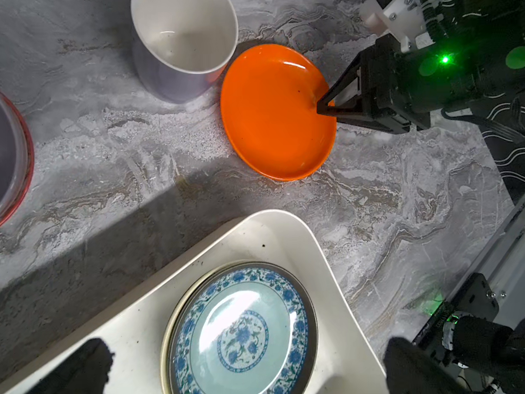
Operator: The orange plate seen at column 280, row 135, left or right of the fingertips, and how much? Roughly is fine.
Robot: right 0.04 m
Operator: Tell the distance of the fingers tips to the mug. Roughly is fine.
Robot: about 0.29 m
Operator: Is the gripper going to be short of the blue-patterned plate seen at column 242, row 344 even after moving 0.079 m in the direction it points? Write 1 for yes and 0 for no.
Robot: 1
Operator: How far ahead of your fingertips is the orange plate seen at column 280, row 135, counting only the way the gripper faces? Roughly is fine.
Robot: about 0.28 m
